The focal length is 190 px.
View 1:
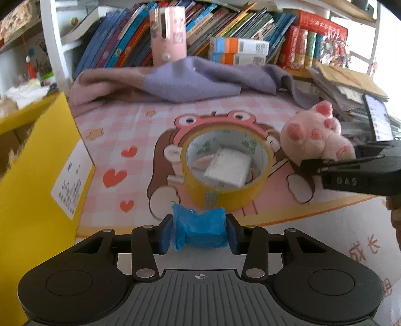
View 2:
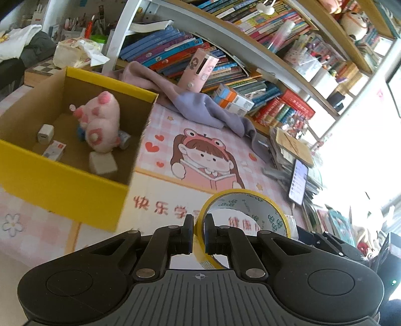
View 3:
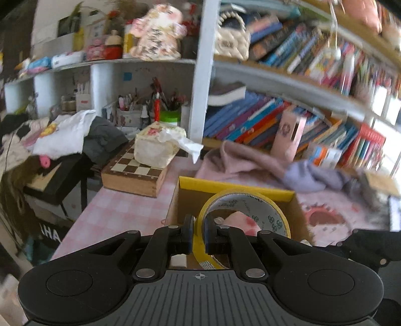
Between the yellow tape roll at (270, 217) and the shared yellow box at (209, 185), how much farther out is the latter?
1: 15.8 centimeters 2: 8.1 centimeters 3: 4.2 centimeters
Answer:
1
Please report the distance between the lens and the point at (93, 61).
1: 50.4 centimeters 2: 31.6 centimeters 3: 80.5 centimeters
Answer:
1
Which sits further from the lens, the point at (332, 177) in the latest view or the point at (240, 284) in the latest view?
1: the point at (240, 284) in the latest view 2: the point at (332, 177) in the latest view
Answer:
2
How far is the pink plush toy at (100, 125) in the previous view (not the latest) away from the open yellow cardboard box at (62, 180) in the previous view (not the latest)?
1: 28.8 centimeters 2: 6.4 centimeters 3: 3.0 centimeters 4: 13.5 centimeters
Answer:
4
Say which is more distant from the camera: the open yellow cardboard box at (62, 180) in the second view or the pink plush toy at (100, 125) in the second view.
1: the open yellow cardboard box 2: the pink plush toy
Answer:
2
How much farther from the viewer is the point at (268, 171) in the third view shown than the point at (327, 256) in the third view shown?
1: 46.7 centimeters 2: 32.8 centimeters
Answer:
1
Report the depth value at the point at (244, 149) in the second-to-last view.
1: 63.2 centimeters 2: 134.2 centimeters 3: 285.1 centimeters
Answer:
1
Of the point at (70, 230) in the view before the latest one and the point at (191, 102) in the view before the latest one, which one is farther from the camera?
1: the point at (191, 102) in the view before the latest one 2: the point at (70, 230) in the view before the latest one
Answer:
1
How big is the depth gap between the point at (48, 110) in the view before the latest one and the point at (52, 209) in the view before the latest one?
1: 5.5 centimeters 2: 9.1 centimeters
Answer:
1
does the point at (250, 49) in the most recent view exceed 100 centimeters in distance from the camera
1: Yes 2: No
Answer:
2
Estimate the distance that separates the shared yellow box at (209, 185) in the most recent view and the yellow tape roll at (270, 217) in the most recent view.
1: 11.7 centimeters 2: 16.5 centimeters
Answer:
2
